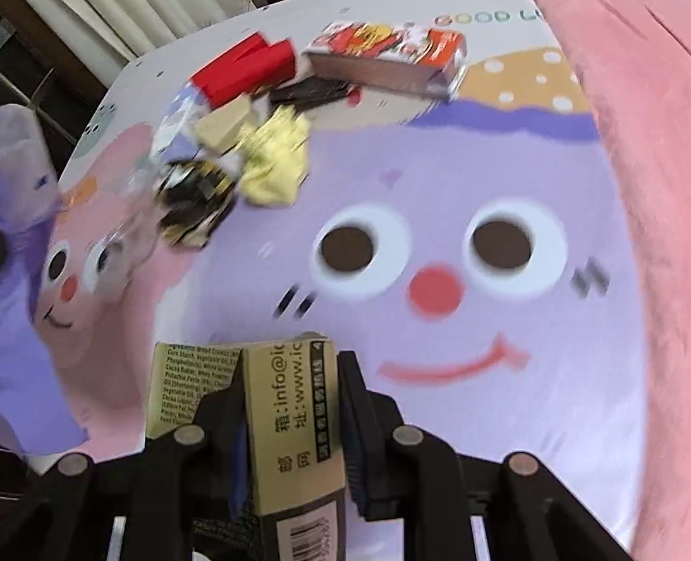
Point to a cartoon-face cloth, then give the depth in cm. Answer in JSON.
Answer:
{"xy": [422, 268], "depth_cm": 23.4}

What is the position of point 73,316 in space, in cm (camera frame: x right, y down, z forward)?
(-27.3, 4.0, 32.0)

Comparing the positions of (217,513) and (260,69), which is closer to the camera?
(217,513)

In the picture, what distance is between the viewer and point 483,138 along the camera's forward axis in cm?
25.7

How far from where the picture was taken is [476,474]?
73mm

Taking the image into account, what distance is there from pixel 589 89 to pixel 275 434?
548 millimetres

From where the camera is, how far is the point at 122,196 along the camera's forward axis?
0.368 meters

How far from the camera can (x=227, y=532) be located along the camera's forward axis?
92 millimetres

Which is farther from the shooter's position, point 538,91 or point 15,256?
point 538,91

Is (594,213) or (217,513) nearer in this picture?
(217,513)

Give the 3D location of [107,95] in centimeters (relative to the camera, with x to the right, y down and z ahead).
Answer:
(-40.2, -31.9, 51.8)

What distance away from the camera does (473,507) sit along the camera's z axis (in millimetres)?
68

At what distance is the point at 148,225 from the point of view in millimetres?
330

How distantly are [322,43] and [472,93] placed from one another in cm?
13.8

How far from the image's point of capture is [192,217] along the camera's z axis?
0.263m

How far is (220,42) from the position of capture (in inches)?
17.64

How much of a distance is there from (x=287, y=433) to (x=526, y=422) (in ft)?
0.491

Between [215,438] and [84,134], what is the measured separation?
621 millimetres
